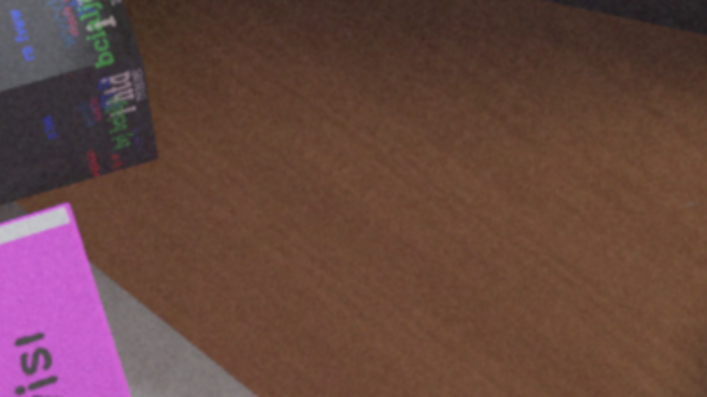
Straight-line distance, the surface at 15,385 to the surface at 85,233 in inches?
About 11.9 inches.

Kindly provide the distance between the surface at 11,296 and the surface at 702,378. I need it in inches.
About 12.9 inches.

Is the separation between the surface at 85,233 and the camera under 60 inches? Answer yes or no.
Yes.

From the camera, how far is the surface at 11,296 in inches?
About 12.5 inches.

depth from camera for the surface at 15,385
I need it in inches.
About 12.3 inches.

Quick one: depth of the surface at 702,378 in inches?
About 23.7 inches.

